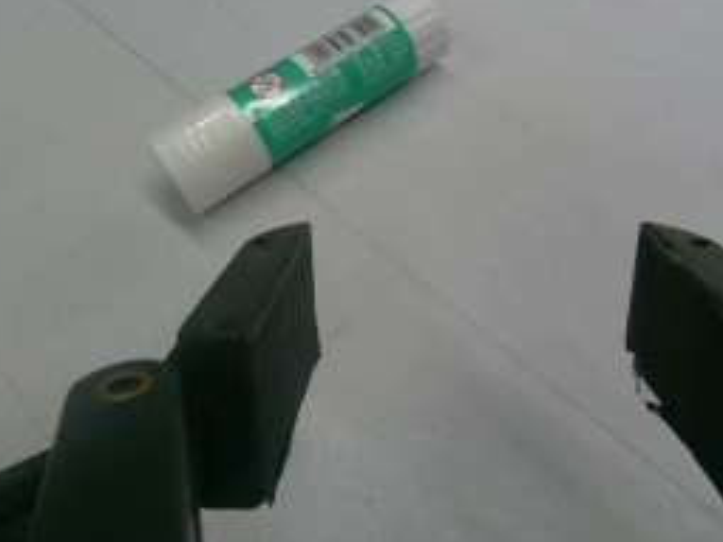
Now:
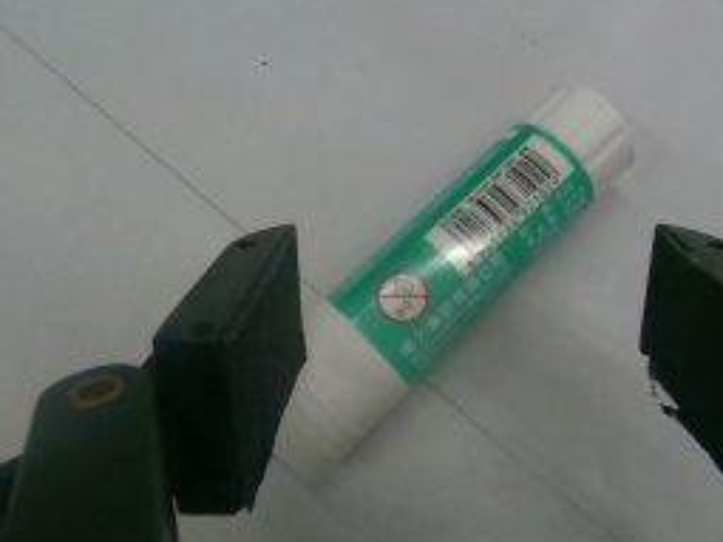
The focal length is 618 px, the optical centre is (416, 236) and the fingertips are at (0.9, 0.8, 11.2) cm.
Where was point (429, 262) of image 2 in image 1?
[288, 68]
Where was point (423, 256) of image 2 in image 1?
[285, 66]
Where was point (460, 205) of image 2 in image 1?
[317, 41]
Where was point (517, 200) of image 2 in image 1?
[353, 38]
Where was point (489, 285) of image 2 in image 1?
[329, 88]
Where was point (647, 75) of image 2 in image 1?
[483, 9]
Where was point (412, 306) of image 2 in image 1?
[272, 89]
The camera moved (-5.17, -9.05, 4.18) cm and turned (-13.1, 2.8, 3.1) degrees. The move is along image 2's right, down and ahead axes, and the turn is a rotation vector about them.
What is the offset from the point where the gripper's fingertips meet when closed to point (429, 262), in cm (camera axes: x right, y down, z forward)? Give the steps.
Match in image 1: (288, 68)
Lens distortion: small
Corrected for the turn = (288, 68) rotated by (13.1, -2.8, -3.1) degrees = (228, -91)
Shift in y = -91 - 262 = -353 px
Pixels from centre = -91 - 236 = -327 px
Depth = (focal length * move down - pixels from centre * move ahead) / shift = (618 * (-9.05) - (-327) * 4.18) / (-353) = (-5592.9 - (-1366.86)) / (-353) = -4226.04 / (-353) = 12.0 cm
Right of the camera = (x - centre x) * depth / focal length = (429 - 416) * 12.0 / 618 = 0.3 cm
Down from the camera = (y - centre y) * depth / focal length = (262 - 236) * 12.0 / 618 = 0.5 cm
Offset = (right, down, depth) - fingertips = (0.3, 0.5, 12.0) - (0.9, 0.8, 11.2) = (-0.6, -0.3, 0.8) cm
Between the fingers? maybe
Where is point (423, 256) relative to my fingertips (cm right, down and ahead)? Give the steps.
Match in image 1: (285, 66)
Lens distortion: small
Corrected for the turn = (285, 66) rotated by (13.1, -2.8, -3.1) degrees = (225, -93)
Shift in y = -93 - 256 = -349 px
Pixels from centre = -93 - 236 = -329 px
Depth = (focal length * move down - pixels from centre * move ahead) / shift = (618 * (-9.05) - (-329) * 4.18) / (-349) = (-5592.9 - (-1375.22)) / (-349) = -4217.68 / (-349) = 12.1 cm
Right of the camera = (x - centre x) * depth / focal length = (423 - 416) * 12.1 / 618 = 0.1 cm
Down from the camera = (y - centre y) * depth / focal length = (256 - 236) * 12.1 / 618 = 0.4 cm
Offset = (right, down, depth) - fingertips = (0.1, 0.4, 12.1) - (0.9, 0.8, 11.2) = (-0.8, -0.4, 0.9) cm
Between the fingers? maybe
